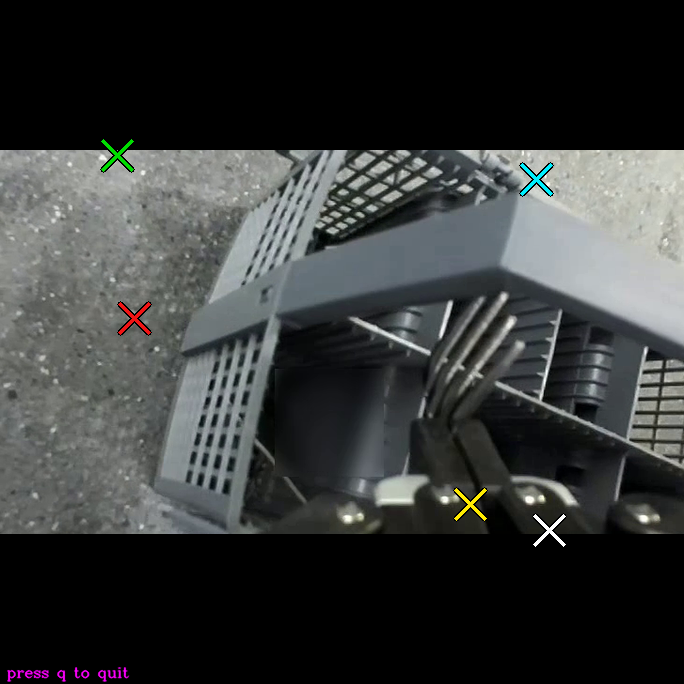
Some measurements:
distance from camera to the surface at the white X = 4.5 inches
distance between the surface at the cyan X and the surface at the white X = 14.0 inches
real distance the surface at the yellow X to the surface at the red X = 8.6 inches
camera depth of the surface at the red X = 12.0 inches
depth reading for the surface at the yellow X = 4.9 inches
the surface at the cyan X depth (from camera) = 17.1 inches
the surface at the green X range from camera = 12.2 inches
